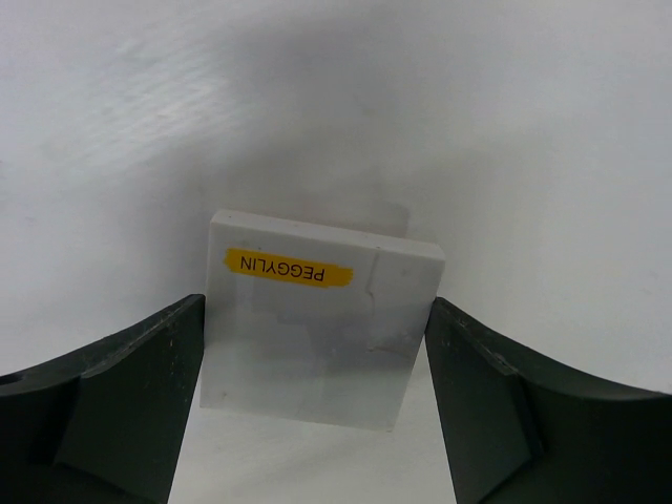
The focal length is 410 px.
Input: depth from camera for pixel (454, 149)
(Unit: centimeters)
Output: around 14.6 centimeters
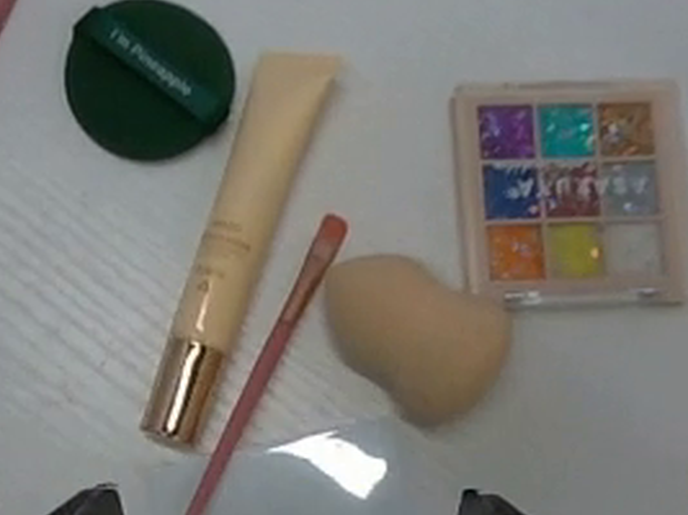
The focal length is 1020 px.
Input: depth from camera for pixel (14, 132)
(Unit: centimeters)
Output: around 31.3 centimeters
